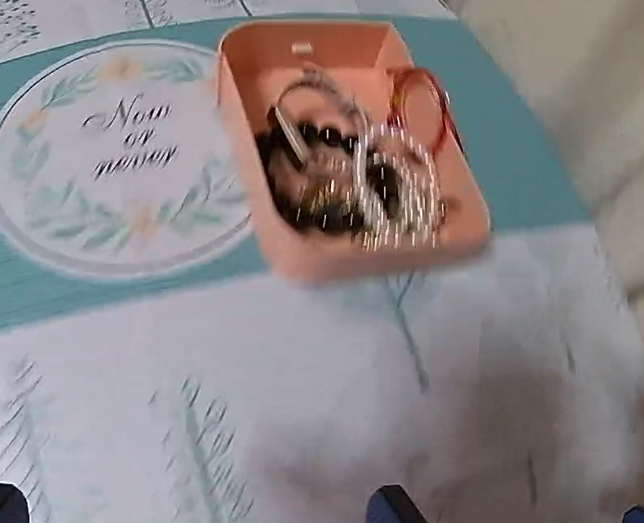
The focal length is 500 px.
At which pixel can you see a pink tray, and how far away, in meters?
(465, 215), 0.302 meters

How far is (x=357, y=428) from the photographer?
256 mm

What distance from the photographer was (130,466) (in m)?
0.219

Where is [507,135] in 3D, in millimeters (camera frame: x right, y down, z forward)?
(158, -108, 392)

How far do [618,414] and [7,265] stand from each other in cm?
41.6

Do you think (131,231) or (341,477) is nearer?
(341,477)

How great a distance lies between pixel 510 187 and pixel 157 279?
0.265 metres

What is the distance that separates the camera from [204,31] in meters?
0.366

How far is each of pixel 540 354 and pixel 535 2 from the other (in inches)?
11.61

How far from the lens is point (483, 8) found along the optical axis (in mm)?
431

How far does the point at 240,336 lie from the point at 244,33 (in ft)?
0.655

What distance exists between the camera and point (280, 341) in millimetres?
266

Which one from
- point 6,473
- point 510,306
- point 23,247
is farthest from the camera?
point 510,306

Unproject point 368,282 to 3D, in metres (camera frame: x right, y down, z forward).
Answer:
(0.028, 0.012, 0.295)

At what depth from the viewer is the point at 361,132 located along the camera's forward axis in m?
0.311

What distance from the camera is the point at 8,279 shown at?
0.244m

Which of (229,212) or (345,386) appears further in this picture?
(229,212)

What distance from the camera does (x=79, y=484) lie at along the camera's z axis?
208mm
